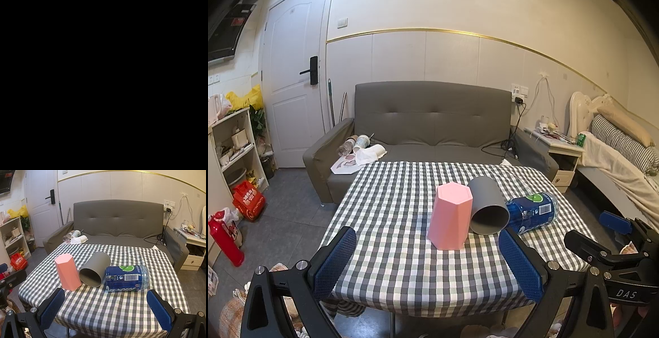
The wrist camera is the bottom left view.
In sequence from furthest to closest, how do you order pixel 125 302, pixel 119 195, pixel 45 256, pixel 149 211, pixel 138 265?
pixel 45 256
pixel 119 195
pixel 149 211
pixel 138 265
pixel 125 302

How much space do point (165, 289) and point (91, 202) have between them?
1.231 m

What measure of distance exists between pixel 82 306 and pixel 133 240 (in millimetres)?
968

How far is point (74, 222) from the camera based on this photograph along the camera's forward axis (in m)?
1.276

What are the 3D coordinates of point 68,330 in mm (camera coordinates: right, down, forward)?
(-270, 581, 552)

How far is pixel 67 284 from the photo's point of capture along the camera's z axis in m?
0.261

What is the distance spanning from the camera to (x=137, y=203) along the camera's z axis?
100.6 centimetres

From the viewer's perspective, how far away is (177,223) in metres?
1.033

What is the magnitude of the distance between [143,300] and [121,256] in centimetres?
22.1

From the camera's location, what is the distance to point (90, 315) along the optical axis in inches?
7.93

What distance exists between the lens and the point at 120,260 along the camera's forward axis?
389mm

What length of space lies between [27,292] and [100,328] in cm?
27.7

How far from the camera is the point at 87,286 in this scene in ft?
0.936

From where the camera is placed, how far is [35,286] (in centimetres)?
28.0

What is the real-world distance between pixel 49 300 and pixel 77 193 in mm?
1455

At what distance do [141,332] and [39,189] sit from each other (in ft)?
6.844

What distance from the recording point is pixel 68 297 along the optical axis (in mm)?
250

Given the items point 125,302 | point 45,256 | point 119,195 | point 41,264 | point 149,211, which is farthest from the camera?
point 45,256

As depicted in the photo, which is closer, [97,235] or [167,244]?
[167,244]

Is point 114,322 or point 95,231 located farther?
point 95,231

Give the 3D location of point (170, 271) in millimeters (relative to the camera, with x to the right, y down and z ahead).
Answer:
(258, 62, 311)

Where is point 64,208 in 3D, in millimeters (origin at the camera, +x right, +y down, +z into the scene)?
(-597, -701, 1328)

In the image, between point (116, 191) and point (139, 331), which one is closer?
point (139, 331)
